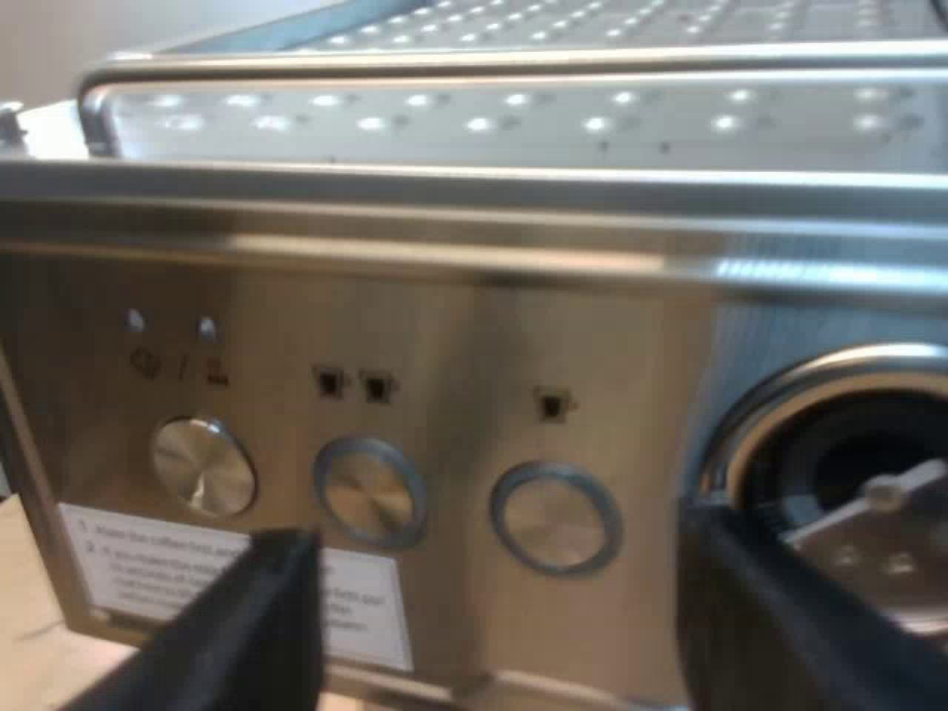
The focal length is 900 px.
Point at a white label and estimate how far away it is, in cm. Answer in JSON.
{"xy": [145, 566], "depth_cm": 16.6}
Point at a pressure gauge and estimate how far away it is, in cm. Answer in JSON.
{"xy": [852, 474], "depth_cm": 11.6}
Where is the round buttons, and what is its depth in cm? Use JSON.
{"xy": [371, 489], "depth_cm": 13.9}
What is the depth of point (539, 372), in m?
0.120
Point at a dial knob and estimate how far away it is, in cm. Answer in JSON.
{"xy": [203, 464], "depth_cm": 14.8}
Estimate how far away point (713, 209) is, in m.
0.104
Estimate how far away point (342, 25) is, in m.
0.247
